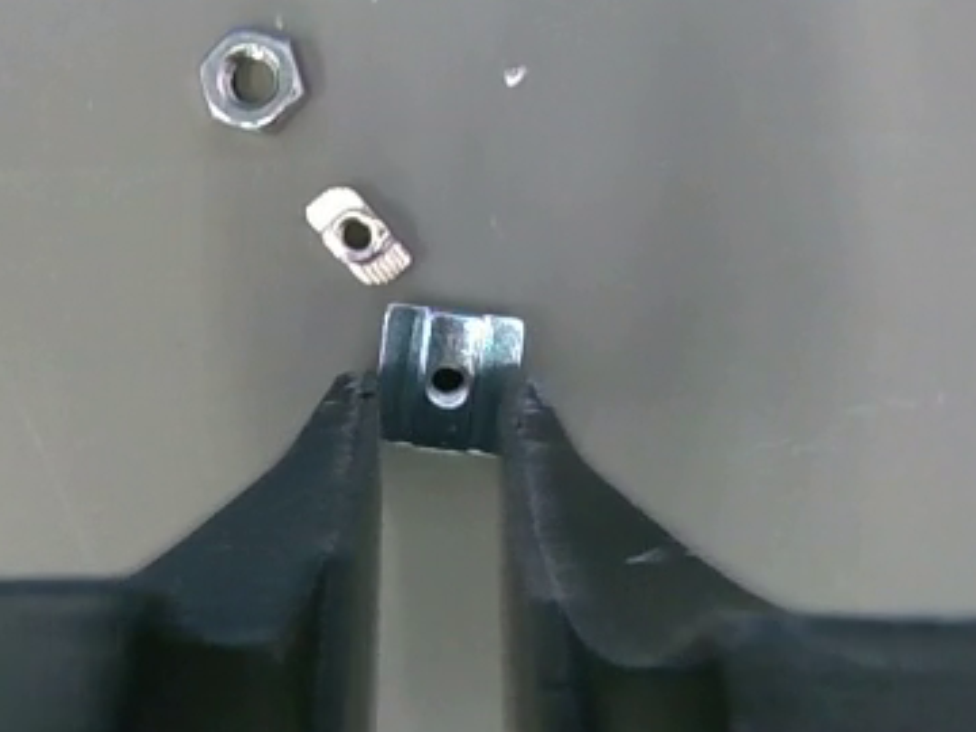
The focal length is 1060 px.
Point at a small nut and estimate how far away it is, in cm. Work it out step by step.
Pixel: (253, 85)
Endpoints: (214, 117), (289, 42)
Size in the image = √((289 - 214)² + (117 - 42)²) = 106 px
Real size ≈ 1.5 cm
Depth = focal length · real size / size in the image = 1060 · 1.5 / 106 = 15.0 cm
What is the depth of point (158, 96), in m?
0.15
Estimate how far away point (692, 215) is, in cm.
15.0
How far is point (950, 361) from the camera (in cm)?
15.0
